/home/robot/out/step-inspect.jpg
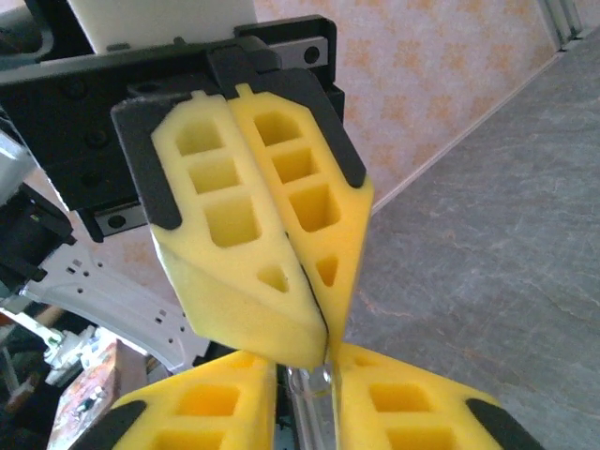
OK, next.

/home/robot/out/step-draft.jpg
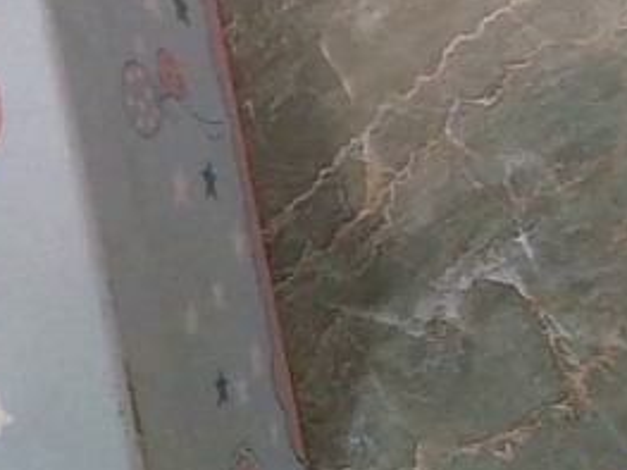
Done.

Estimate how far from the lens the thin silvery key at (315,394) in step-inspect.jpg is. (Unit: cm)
47.8 centimetres

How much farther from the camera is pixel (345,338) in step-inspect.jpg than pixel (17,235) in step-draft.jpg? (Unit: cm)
39.5 centimetres

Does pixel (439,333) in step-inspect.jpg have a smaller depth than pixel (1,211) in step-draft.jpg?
No

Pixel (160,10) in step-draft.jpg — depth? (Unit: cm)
15.1 centimetres

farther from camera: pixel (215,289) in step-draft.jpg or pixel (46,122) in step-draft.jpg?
Pixel (215,289) in step-draft.jpg

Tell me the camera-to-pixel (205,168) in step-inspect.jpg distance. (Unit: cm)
8.0 centimetres

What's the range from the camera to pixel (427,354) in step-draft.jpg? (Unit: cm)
17.6 centimetres

